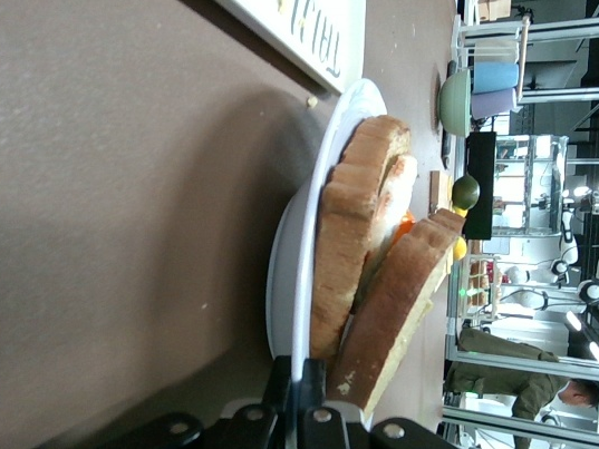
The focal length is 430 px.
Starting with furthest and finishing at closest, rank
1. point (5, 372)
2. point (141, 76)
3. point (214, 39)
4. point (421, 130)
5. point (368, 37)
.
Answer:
point (421, 130), point (368, 37), point (214, 39), point (141, 76), point (5, 372)

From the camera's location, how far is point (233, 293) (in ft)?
0.61

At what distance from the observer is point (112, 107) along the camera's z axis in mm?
125

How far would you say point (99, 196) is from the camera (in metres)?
0.12

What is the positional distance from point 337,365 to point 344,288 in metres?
0.04

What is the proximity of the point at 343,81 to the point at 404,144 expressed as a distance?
0.352 feet

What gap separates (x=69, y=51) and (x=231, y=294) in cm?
10.6

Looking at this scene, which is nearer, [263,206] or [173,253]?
[173,253]

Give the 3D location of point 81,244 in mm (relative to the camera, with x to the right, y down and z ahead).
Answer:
(-57, 5, 117)

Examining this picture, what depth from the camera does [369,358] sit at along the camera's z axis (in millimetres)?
170

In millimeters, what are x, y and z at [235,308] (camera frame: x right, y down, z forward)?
(-27, 36, 187)

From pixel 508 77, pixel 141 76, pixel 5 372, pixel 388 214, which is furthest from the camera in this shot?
pixel 508 77

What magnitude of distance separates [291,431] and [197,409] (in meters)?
0.04

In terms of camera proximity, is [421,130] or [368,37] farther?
[421,130]

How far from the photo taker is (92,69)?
0.12 m

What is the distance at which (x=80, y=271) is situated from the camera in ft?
0.38

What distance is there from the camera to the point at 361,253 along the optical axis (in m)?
0.16

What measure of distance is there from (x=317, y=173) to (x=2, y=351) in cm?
10.5

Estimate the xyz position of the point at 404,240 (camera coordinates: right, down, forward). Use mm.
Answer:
(45, 7, 185)

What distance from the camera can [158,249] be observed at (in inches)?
5.65

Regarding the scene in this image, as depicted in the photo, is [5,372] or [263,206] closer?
[5,372]

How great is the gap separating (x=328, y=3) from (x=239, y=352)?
0.21 metres

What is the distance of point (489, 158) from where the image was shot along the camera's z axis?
180.1 centimetres
